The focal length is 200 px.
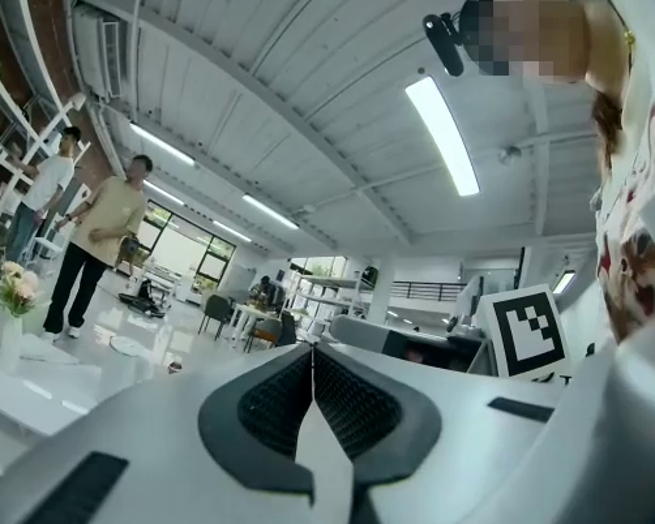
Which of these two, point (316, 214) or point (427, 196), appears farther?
point (316, 214)

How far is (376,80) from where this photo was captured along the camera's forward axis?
4.263 feet

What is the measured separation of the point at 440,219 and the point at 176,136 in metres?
4.646

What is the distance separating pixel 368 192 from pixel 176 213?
514.8cm

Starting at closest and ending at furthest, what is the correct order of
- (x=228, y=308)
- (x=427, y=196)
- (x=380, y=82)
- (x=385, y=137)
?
(x=380, y=82) → (x=385, y=137) → (x=427, y=196) → (x=228, y=308)

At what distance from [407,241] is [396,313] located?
531.1cm

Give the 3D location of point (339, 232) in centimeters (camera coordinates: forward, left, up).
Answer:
(440.1, -28.2, 65.9)

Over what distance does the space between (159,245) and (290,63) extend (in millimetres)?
5417

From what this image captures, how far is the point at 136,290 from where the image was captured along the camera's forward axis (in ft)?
9.643

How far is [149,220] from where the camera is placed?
168.88 inches

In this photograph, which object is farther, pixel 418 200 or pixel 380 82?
pixel 418 200

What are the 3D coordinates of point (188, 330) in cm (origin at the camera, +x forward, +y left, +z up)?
(313.4, 257.0, -133.6)

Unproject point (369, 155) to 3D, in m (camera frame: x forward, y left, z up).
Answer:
(2.157, -0.525, 1.270)

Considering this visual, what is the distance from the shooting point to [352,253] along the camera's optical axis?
4.477 meters

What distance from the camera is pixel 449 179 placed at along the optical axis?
2122 millimetres

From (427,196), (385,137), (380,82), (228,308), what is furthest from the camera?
(228,308)

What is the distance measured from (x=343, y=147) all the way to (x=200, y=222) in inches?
186.56

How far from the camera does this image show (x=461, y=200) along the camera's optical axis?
2367 millimetres

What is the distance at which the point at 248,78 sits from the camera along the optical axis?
1385mm

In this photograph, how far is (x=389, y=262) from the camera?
3.770m

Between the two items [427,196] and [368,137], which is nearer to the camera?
[368,137]

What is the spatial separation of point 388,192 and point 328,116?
1.366 m

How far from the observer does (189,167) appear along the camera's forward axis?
330.5 cm
